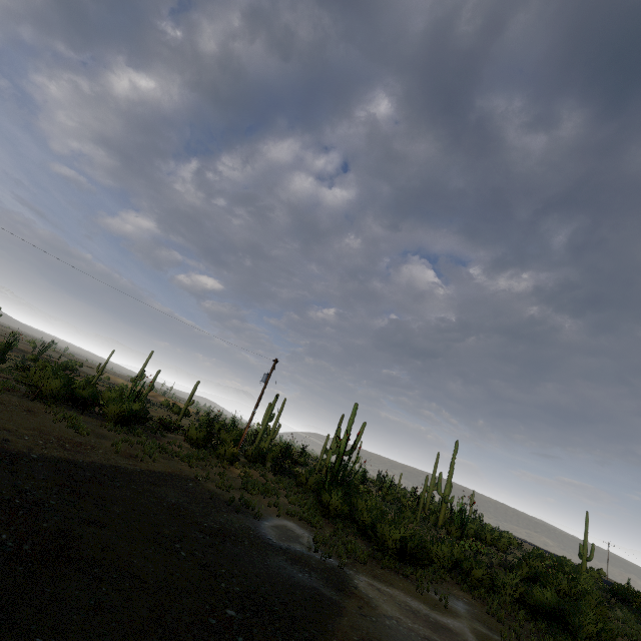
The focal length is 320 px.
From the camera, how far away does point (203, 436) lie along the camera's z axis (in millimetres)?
22344

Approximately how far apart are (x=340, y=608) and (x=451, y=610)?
6330 mm

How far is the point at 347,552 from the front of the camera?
12.4m

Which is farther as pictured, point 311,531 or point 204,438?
point 204,438

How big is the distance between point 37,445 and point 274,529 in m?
8.66

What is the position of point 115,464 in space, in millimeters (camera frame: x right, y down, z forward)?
(-7724, 5420, 12086)

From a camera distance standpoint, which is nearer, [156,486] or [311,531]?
[156,486]

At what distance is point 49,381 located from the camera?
662 inches

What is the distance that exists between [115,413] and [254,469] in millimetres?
10280

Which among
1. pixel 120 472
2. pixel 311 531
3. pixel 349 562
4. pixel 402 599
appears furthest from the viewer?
pixel 311 531

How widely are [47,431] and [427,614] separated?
1518cm

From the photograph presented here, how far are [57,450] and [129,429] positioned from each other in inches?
379

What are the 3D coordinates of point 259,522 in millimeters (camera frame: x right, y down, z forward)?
(-2341, 7797, 12383)

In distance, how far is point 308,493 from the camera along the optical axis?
75.8 feet

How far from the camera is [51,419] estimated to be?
14.5 m

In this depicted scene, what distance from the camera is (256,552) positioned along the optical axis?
30.1 ft

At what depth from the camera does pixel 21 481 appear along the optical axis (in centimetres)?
736

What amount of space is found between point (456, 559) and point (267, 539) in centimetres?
1204

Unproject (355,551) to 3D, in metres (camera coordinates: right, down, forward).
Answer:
(1.41, 9.40, 13.05)

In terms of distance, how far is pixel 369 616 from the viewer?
8117 millimetres

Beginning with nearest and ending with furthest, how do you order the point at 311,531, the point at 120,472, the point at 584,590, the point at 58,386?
1. the point at 120,472
2. the point at 311,531
3. the point at 58,386
4. the point at 584,590

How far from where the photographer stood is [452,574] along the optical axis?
16.2 m

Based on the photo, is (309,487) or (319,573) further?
(309,487)
